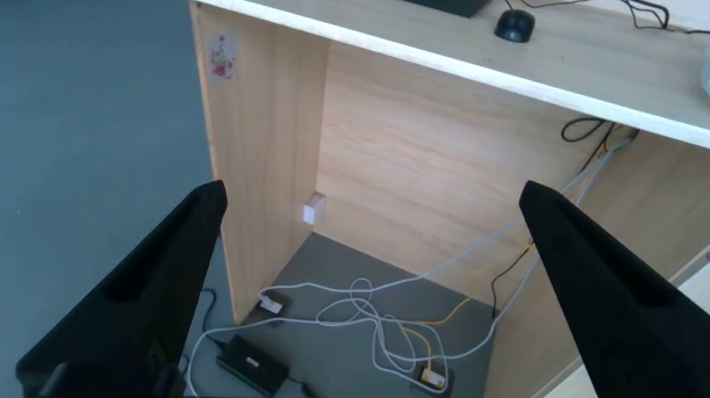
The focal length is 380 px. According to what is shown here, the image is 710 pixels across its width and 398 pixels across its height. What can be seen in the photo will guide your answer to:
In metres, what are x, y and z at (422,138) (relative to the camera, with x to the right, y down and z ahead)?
(0.197, -0.177, 1.110)

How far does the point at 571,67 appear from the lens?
1.651 ft

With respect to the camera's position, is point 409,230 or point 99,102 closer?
point 409,230

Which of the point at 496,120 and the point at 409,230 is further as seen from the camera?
the point at 409,230

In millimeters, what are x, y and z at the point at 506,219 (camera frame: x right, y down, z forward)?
(463, 64, 1161)

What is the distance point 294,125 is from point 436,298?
0.796 m

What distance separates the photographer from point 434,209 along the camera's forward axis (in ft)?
4.067

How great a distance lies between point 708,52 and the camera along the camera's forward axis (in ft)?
1.937

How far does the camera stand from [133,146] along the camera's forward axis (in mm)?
1795

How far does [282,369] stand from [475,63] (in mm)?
997

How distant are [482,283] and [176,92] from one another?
6.100 feet

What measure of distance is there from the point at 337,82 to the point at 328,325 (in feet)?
2.558

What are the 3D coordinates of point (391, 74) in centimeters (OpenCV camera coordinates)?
(9.7, -33.7, 102.9)

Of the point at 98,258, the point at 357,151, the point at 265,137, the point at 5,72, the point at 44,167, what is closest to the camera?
the point at 265,137

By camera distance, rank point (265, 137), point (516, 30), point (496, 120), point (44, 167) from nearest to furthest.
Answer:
point (516, 30) < point (265, 137) < point (496, 120) < point (44, 167)

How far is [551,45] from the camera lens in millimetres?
547

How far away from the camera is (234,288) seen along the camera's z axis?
1058 mm

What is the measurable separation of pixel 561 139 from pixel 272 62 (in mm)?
736

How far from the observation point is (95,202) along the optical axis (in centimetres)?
157.2

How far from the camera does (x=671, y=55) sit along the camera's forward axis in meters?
0.577

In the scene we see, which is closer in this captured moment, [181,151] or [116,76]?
[181,151]

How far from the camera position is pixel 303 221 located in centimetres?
138.4

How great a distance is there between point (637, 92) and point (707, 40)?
1.049 feet
